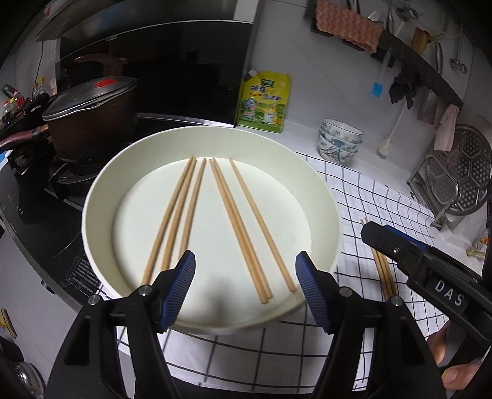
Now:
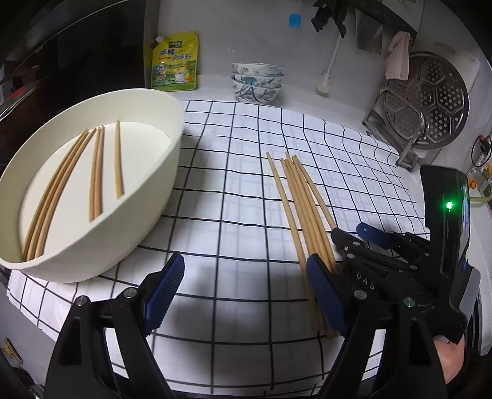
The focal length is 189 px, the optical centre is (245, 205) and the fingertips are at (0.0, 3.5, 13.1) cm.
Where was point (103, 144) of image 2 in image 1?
[226, 182]
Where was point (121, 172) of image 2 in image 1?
[263, 223]
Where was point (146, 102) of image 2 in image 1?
[270, 153]
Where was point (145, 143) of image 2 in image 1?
[273, 196]
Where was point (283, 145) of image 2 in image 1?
[362, 209]
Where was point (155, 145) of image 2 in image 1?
[284, 202]
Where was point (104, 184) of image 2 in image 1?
[249, 232]
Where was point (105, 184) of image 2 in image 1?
[250, 231]
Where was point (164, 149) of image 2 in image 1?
[298, 211]
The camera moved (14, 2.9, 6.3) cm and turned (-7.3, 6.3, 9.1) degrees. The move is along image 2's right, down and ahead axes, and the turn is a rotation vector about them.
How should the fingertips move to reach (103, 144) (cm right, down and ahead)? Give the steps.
Same point in image 1: (226, 182)
Lens distortion: too large to triangulate
Depth ~ 20.5 cm
Right of the camera ~ -20.6 cm
Down from the camera ~ -8.9 cm
Offset = (right, down, depth) - fingertips = (-20.6, -8.9, 20.5) - (0.0, 3.5, 13.1) = (-20.6, -12.4, 7.4) cm
If I closed now, would that point be between the fingertips? no
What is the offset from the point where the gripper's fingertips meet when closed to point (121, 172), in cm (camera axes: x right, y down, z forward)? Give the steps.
Same point in image 1: (263, 223)
Lens distortion: too large to triangulate
Depth ~ 17.9 cm
Right of the camera ~ -14.3 cm
Down from the camera ~ -3.8 cm
Offset = (right, down, depth) - fingertips = (-14.3, -3.8, 17.9) - (0.0, 3.5, 13.1) = (-14.3, -7.3, 4.8) cm
If I closed now, would that point be between the fingertips? no
